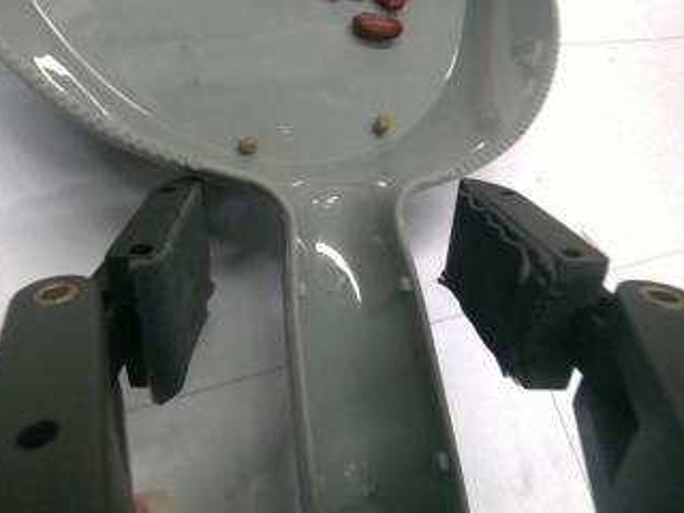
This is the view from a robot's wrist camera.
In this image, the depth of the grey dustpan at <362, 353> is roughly 85 mm.
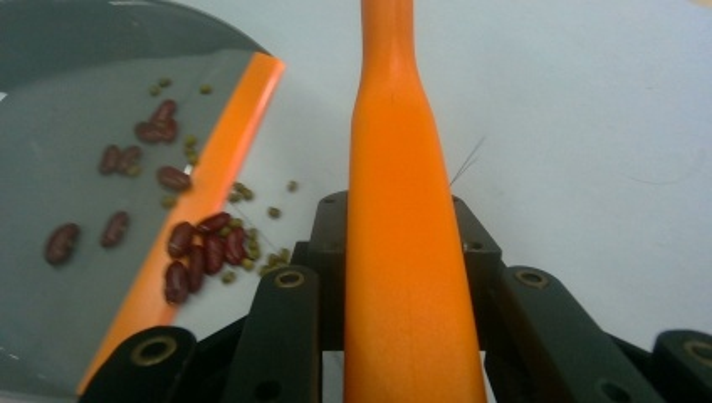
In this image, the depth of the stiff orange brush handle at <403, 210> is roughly 81 mm.
